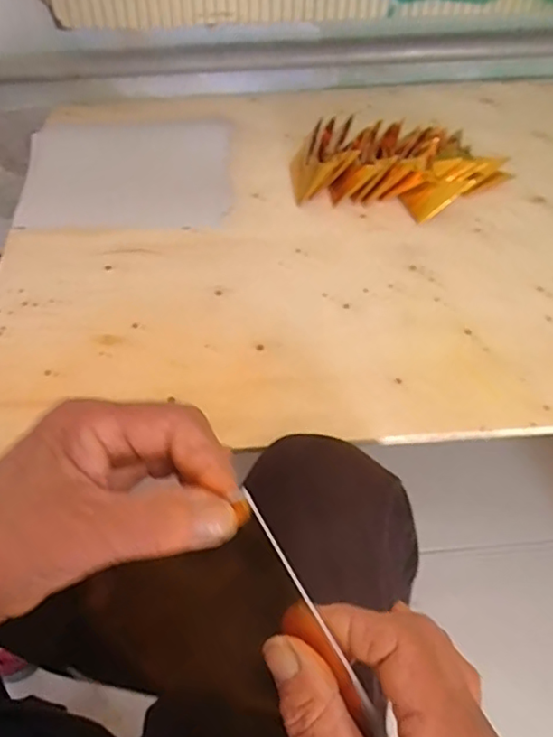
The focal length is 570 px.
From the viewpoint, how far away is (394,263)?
66.0 cm

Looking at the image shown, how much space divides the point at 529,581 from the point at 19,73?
1069mm

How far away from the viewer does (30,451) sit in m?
0.205

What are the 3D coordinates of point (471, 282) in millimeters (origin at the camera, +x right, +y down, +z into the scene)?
(217, -96, 640)

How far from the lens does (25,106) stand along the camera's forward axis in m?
0.890

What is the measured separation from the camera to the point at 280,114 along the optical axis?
0.876 m

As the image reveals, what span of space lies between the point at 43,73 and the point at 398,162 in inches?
21.16

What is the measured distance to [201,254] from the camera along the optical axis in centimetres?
68.4

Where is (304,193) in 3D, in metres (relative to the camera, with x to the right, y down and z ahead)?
(0.036, -0.224, 0.735)

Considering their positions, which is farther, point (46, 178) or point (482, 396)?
point (46, 178)

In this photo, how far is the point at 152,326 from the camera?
0.616 metres

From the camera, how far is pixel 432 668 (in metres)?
0.199

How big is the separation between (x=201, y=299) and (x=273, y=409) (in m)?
0.169

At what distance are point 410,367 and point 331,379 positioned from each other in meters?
0.080

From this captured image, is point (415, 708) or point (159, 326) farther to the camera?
point (159, 326)

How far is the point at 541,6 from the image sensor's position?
82.0 centimetres

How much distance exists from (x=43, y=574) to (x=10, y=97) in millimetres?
897

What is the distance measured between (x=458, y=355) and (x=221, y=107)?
0.555 m

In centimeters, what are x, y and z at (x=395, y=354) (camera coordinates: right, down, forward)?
(12.0, -1.4, 57.8)

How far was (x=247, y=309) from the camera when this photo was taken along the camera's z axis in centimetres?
62.5

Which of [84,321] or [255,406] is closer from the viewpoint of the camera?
[255,406]

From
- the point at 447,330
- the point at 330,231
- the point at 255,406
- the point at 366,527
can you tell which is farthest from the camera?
the point at 330,231

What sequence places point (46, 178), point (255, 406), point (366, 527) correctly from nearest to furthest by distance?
point (366, 527)
point (255, 406)
point (46, 178)
